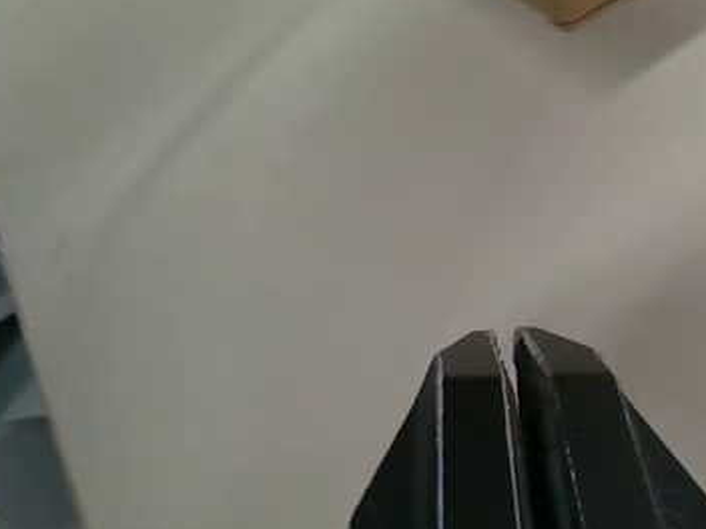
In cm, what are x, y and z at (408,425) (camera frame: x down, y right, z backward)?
(1.6, 0.5, -7.5)

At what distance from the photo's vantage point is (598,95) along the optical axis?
7.51 inches

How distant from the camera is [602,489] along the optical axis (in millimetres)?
62

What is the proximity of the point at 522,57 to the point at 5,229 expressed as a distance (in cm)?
17.8

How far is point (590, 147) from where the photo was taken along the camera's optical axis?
0.184 metres

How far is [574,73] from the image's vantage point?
0.649ft

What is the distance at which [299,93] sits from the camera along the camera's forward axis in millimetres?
242

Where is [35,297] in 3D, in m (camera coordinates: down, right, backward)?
(0.010, -0.096, -0.250)

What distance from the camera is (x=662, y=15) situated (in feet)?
0.639

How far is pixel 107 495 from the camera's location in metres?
0.200

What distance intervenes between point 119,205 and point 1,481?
179 mm

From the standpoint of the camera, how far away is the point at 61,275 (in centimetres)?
24.9

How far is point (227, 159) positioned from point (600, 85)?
11.1 cm

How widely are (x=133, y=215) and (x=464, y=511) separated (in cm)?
20.4

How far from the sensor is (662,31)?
0.192m

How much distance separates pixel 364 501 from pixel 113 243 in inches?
7.58

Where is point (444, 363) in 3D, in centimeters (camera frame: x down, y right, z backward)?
(1.0, 0.9, -8.0)
